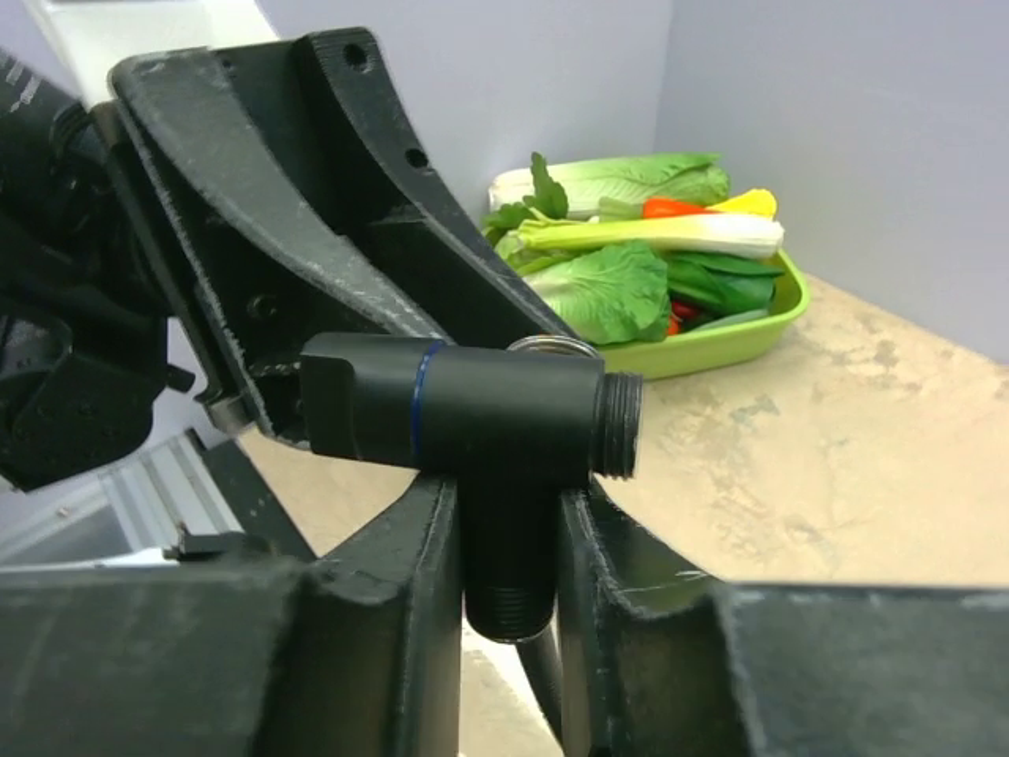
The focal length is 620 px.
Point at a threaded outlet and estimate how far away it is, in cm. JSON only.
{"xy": [621, 390], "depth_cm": 11.3}
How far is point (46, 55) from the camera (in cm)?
43.4
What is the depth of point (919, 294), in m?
0.738
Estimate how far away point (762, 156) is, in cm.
81.4
